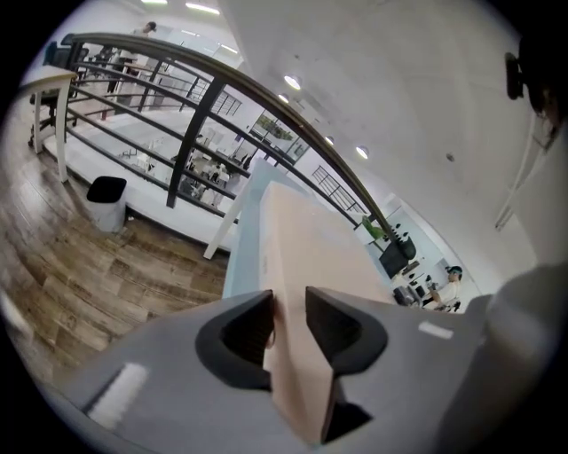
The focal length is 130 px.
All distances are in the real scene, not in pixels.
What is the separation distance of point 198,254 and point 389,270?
1798 millimetres

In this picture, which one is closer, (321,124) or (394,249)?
(394,249)

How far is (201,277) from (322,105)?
5.950m

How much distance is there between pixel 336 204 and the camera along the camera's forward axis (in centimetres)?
90.9

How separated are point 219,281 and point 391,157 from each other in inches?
191.40

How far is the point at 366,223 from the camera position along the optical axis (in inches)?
23.31

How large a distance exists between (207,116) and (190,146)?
17.5cm

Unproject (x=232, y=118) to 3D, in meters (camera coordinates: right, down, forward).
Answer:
(-2.189, -4.502, 4.567)

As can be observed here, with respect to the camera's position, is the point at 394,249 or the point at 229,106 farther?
the point at 229,106

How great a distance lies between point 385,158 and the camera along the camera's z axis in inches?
130.32

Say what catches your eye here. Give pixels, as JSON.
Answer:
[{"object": "folder", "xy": [297, 293]}]

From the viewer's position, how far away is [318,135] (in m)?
0.578

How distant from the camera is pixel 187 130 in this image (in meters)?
0.482

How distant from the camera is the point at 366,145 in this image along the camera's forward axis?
3.883m

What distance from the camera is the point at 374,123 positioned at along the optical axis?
2.872 meters

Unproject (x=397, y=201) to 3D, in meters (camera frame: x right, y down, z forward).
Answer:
(3.908, -0.788, 3.805)

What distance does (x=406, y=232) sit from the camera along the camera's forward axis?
143.26 inches

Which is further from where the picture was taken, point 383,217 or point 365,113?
point 365,113
